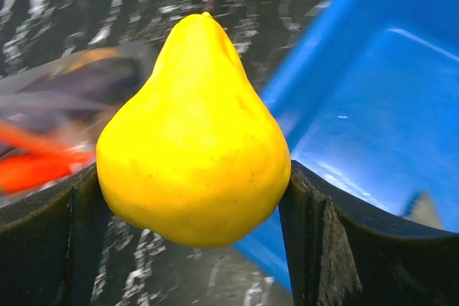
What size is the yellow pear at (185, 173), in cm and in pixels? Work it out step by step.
Physical size: about 6.2 cm
Edges: (148, 228), (249, 82)
Size in the image = sqrt((249 - 148)^2 + (228 - 82)^2) = 178 px
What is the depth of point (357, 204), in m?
0.092
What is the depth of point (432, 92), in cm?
33.8
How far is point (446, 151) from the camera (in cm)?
32.4
